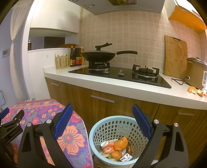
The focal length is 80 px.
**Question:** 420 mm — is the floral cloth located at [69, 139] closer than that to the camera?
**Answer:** Yes

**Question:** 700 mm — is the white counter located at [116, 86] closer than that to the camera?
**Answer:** Yes

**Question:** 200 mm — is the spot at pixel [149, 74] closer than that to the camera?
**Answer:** No

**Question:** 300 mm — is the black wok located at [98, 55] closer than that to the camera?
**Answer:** No

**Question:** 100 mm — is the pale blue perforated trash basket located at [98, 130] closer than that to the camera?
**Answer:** No

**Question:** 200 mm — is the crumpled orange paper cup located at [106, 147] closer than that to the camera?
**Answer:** No

